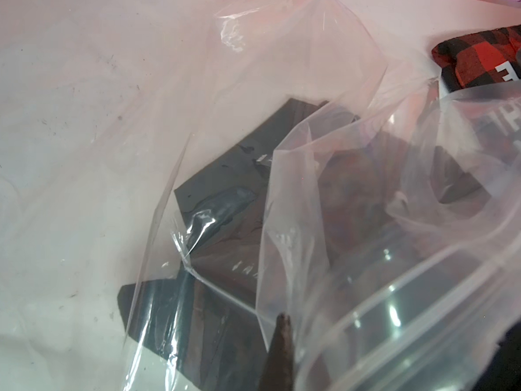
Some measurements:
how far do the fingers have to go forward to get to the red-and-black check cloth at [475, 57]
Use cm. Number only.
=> 35.4
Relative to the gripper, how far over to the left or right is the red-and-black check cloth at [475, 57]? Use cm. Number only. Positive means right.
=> 25.0
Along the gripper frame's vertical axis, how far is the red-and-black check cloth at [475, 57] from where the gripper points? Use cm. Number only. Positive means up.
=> 3.2
